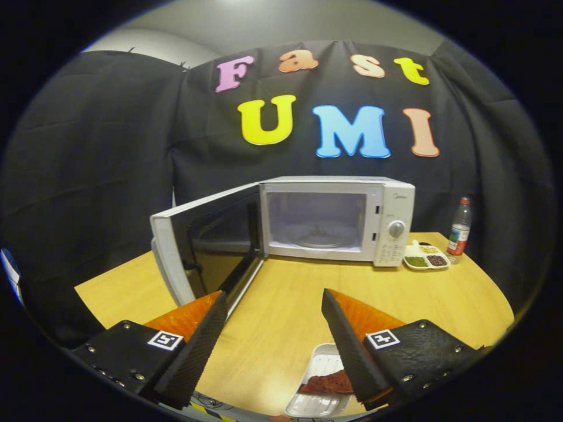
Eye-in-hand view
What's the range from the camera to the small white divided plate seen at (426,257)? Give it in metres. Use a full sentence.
From where the picture was taken, the small white divided plate seen at (426,257) is about 0.423 metres away.
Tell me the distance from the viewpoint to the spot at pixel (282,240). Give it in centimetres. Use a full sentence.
Measured from the camera, the spot at pixel (282,240) is 54.1 centimetres away.
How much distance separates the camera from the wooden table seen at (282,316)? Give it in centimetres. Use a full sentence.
From the viewpoint of this photo, the wooden table seen at (282,316) is 30.7 centimetres away.
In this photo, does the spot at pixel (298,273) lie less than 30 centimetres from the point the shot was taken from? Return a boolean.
False
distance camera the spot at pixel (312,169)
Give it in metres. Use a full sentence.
From the lens, the spot at pixel (312,169) is about 0.860 metres away.
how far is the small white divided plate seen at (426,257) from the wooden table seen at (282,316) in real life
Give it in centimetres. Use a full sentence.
The actual distance between the wooden table seen at (282,316) and the small white divided plate seen at (426,257) is close to 43.8 centimetres.
